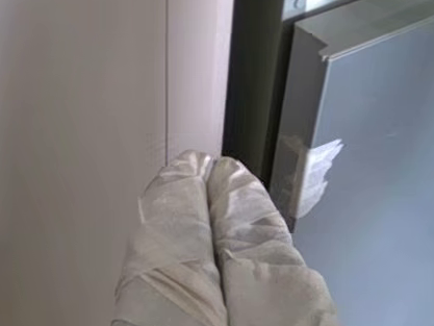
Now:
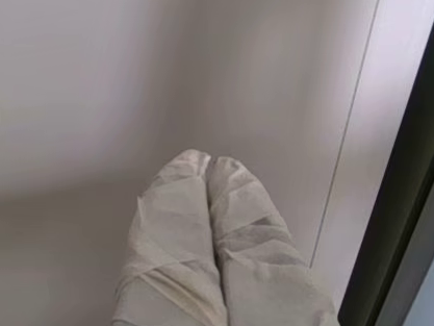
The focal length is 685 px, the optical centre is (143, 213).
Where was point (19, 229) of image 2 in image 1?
out of view
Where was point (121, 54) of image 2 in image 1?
out of view
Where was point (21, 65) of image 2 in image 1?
out of view
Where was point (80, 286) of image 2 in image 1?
out of view
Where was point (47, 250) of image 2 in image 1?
out of view
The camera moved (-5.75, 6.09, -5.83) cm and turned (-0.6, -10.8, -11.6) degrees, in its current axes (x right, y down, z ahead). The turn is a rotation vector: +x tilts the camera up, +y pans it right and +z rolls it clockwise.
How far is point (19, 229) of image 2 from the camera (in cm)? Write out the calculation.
Same point in image 1: out of view, so can't triangulate
Depth ≈ 69.2 cm
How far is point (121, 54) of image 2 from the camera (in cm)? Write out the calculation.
Same point in image 1: out of view, so can't triangulate
Depth ≈ 57.4 cm
